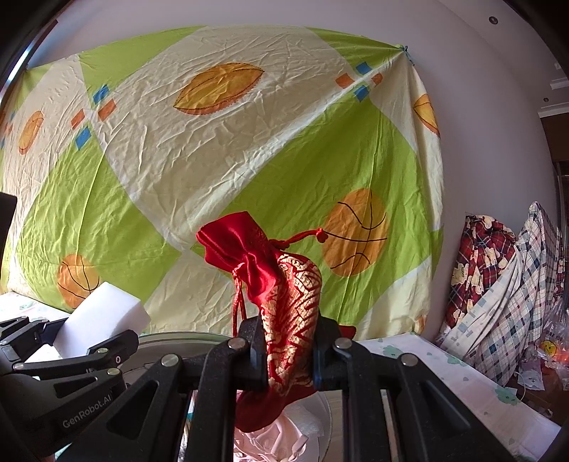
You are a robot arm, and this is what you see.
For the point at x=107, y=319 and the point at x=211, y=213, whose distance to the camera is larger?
The point at x=211, y=213.
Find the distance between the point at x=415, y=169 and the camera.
0.380 metres.
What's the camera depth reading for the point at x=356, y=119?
0.364 metres.
